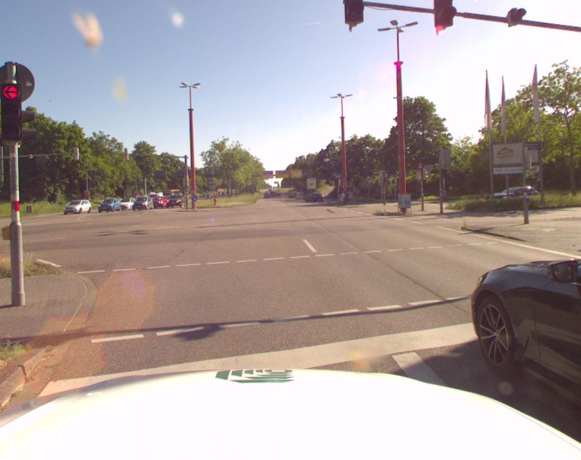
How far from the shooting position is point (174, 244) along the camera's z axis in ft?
47.2

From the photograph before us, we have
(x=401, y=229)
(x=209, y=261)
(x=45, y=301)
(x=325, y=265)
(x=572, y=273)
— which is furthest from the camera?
(x=401, y=229)

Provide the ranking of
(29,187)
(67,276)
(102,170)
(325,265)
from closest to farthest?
(67,276)
(325,265)
(29,187)
(102,170)

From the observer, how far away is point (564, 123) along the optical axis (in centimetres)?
3922

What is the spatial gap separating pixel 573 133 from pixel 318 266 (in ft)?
115

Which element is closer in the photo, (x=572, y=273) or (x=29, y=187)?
(x=572, y=273)

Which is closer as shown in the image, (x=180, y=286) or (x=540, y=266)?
(x=540, y=266)

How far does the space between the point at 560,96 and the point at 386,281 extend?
3467 cm

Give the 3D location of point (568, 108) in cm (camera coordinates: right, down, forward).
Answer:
(2151, -947, 3836)

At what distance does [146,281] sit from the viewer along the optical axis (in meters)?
8.52

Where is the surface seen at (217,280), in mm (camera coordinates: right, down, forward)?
(-1400, 909, 8865)

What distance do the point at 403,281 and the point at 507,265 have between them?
4314 millimetres

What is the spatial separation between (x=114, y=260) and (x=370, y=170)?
67.3 metres

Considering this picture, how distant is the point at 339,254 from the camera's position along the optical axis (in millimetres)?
12001

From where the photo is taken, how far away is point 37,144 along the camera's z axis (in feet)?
195

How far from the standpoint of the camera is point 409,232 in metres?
17.8

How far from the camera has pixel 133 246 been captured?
14.0 meters

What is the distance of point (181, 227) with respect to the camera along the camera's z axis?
21.7 metres

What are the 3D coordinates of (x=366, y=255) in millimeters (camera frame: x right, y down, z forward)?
(1783, 587, 11759)

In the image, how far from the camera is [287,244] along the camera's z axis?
14.3m

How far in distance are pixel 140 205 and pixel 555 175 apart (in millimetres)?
61060

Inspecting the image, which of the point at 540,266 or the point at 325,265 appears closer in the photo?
the point at 540,266

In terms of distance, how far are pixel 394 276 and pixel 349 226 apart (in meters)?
11.9
